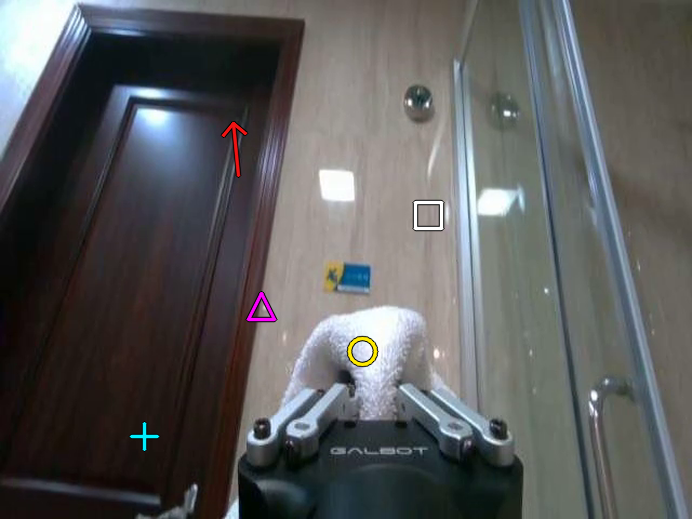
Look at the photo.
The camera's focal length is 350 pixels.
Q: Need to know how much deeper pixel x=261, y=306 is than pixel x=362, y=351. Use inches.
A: ~26.9 in
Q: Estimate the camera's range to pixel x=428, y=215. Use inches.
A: ~38.1 in
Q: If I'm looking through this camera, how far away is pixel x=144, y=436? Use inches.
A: ~35.2 in
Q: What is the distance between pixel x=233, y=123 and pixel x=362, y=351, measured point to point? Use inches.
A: ~45.8 in
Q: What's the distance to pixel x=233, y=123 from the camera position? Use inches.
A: ~47.4 in
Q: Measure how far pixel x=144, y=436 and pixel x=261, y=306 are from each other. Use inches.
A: ~15.8 in
